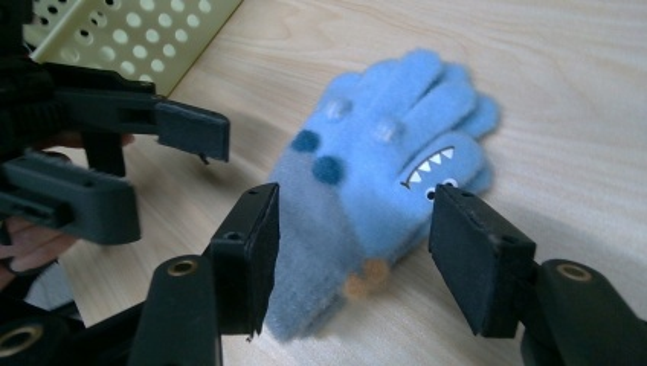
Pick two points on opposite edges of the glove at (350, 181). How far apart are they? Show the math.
Actual size: about 7.1 cm
Edges: (302, 128), (410, 248)
Size in pixels = sqrt((410 - 302)^2 + (248 - 128)^2) = 161 px
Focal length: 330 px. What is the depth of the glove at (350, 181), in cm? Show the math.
Distance from the camera = focal length * actual size / size in pixels = 330 * 7.1 / 161 = 14.6 cm
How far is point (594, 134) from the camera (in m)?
0.121
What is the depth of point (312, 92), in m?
0.200
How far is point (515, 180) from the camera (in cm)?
12.8
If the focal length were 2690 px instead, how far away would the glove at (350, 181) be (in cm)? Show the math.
Distance from the camera = focal length * actual size / size in pixels = 2690 * 7.1 / 161 = 118.6 cm
